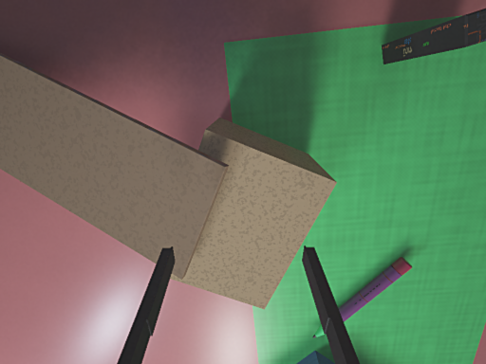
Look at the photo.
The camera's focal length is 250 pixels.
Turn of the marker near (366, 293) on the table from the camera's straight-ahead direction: 35 deg
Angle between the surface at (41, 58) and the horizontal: 0 deg
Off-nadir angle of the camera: 20 deg
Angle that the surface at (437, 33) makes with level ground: 90 deg
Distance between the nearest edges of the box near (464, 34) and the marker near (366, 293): 0.17 metres
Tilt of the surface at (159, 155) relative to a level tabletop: 17 deg
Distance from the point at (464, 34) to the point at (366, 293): 0.22 metres
